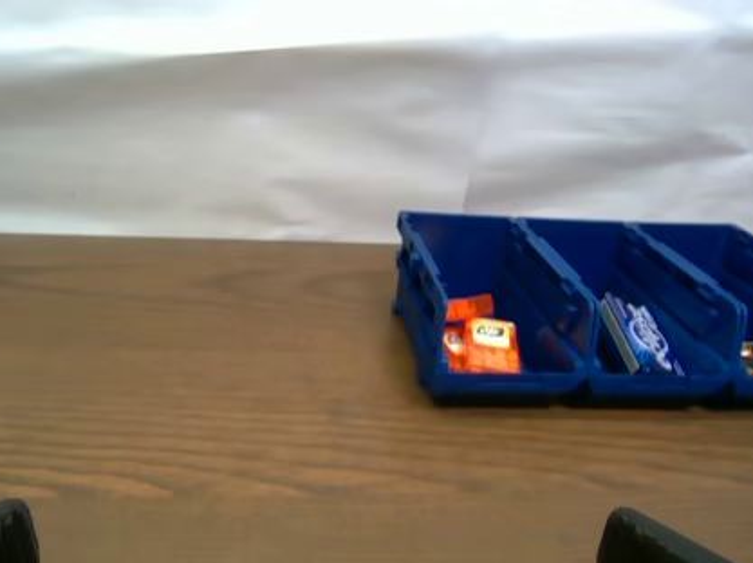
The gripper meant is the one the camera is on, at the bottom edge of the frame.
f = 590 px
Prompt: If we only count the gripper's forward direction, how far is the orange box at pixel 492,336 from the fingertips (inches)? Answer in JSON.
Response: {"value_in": 11.9}

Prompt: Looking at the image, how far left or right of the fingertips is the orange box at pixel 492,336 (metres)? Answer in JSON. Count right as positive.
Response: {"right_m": 0.112}

